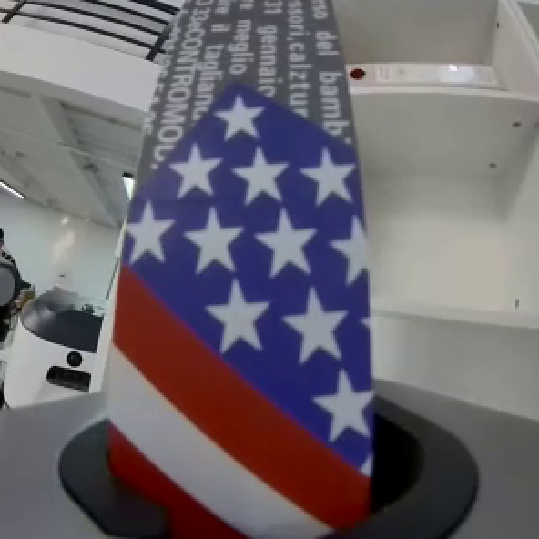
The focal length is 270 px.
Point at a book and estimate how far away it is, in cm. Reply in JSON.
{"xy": [250, 306], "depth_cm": 5.5}
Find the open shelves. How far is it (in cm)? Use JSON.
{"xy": [503, 197], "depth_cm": 45.6}
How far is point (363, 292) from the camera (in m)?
0.056
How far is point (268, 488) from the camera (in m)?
0.046
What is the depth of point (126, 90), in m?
1.781
